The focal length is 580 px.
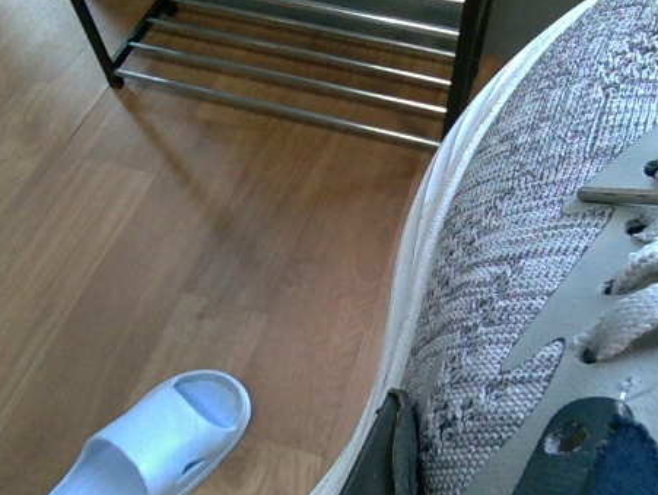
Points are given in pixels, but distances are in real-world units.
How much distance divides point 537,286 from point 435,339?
0.019 metres

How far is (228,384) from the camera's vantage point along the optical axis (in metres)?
0.581

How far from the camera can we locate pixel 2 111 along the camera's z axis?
2.774ft

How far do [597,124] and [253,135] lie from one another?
27.69 inches

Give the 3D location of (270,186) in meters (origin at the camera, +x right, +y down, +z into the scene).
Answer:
(-0.072, -0.075, 0.735)

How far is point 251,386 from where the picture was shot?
58.4cm

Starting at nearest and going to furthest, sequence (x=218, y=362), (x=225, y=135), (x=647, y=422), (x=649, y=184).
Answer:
(x=647, y=422) < (x=649, y=184) < (x=218, y=362) < (x=225, y=135)

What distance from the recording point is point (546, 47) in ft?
0.477

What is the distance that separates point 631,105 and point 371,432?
81 mm

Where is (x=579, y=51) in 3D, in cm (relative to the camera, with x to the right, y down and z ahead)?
(5.7, -4.4, 13.1)

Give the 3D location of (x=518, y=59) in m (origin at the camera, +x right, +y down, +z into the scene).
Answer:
(0.051, -0.051, 0.157)

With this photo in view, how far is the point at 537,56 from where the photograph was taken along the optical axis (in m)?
0.143

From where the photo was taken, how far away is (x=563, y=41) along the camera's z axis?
138 mm

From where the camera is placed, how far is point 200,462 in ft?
1.769

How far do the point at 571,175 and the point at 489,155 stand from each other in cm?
2.4

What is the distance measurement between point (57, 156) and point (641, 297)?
2.714ft

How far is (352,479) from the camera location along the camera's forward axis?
73 mm

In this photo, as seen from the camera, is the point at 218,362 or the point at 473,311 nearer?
the point at 473,311

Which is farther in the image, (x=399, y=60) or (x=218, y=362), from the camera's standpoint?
(x=399, y=60)

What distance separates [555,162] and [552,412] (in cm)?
5.5

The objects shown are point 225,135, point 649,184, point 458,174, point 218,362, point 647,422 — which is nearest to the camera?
point 647,422

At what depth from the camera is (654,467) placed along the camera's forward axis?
0.205ft

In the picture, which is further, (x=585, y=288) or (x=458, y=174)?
(x=458, y=174)
